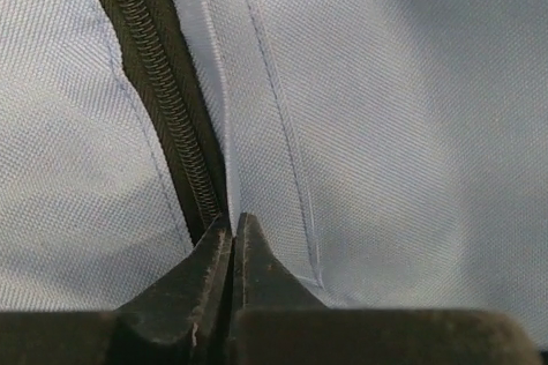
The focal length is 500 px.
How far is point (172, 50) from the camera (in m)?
0.138
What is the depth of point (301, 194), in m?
0.155
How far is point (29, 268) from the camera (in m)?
0.155
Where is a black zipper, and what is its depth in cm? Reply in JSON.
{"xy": [149, 27], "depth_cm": 13.4}
